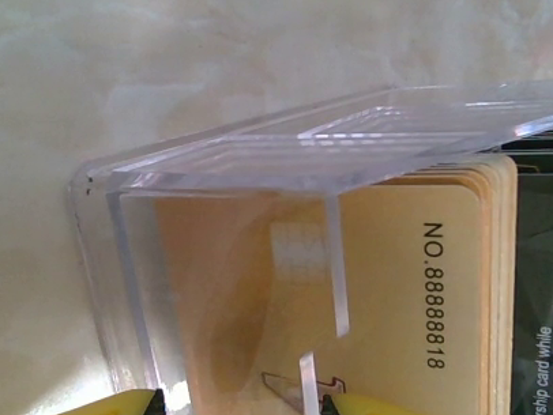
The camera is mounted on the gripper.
**Question:** The spot at 33,283 is how far from the camera?
**Answer:** 9 cm

**Question:** From the camera's viewpoint, is the spot at 273,100 closer in than the spot at 91,174? (Y/N)
**Answer:** N

**Question:** Find the real distance, not the image one, between the spot at 382,48 and the spot at 33,283.
**Answer:** 11 cm

**Question:** how far between the spot at 87,237 and the spot at 273,100
**Answer:** 5 cm

**Question:** depth from camera for the spot at 87,237
**Answer:** 10 cm

